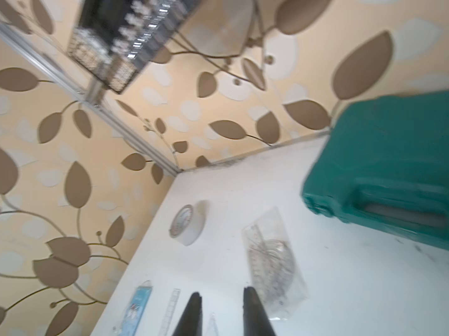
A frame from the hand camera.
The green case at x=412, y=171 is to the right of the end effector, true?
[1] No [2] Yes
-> 2
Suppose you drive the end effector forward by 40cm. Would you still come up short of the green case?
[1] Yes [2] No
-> 2
